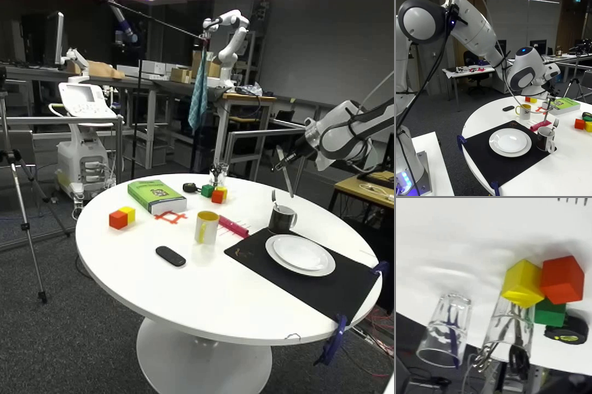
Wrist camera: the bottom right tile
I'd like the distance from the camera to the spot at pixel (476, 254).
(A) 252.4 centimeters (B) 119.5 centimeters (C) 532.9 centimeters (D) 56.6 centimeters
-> D
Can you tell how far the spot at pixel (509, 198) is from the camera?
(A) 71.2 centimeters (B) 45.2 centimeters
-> B
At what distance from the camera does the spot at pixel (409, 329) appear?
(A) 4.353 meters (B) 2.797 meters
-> B
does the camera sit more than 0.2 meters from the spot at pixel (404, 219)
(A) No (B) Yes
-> B
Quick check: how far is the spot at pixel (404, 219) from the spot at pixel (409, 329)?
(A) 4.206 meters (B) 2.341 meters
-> B
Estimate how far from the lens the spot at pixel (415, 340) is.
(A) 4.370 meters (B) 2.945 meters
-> B
